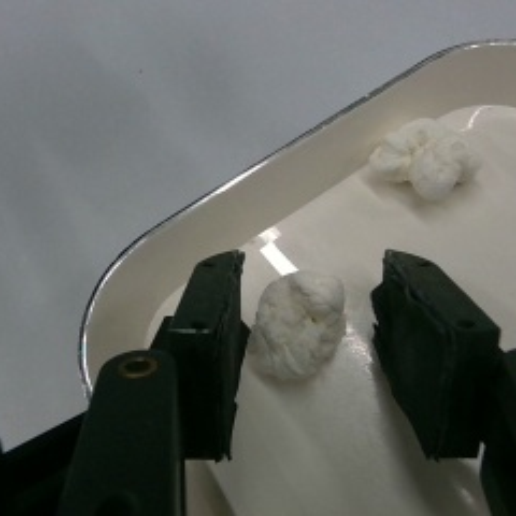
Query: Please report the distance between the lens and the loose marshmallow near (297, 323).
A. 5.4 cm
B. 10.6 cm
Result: B.
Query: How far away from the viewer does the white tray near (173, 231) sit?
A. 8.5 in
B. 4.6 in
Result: B.
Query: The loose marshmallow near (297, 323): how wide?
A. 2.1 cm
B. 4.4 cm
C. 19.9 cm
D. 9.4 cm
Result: A.
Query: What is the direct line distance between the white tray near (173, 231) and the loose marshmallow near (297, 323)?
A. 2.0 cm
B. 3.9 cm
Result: B.
